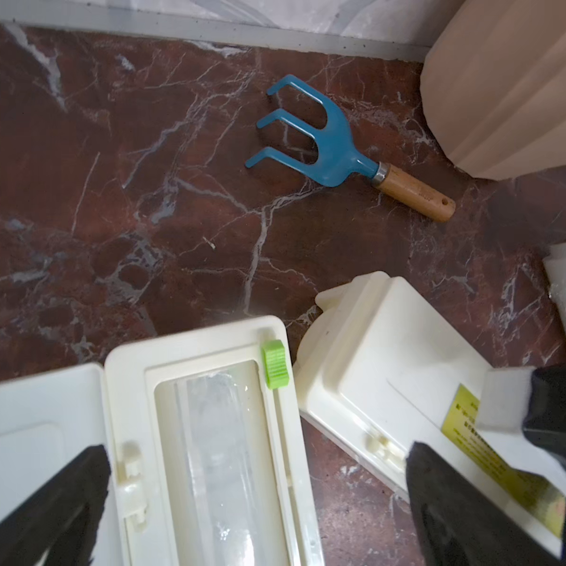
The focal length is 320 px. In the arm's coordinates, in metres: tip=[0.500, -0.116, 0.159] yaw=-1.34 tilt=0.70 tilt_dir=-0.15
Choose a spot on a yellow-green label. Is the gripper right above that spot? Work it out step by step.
Yellow-green label: at (542, 500)
Going straight down, the gripper lands at: (214, 410)
Error right in the picture ≈ 0.206 m
Error up in the picture ≈ -0.061 m
Picture right, in the arm's axes = (cos(yaw), sin(yaw)) = (cos(-1.34), sin(-1.34)) = (0.229, -0.973)
Picture up, in the arm's axes = (-sin(yaw), cos(yaw)) = (0.973, 0.229)
Move = error right × picture right + error up × picture up = 0.206 × (0.229, -0.973) + (-0.061) × (0.973, 0.229) = (-0.012, -0.214) m
New position = tip + move = (0.500, -0.116) + (-0.012, -0.214) = (0.488, -0.330) m
Length of the move = √((-0.012)² + (-0.214)²) = 0.214 m
Lined up (within 0.02 m)? 0.214 ≥ 0.02, so no
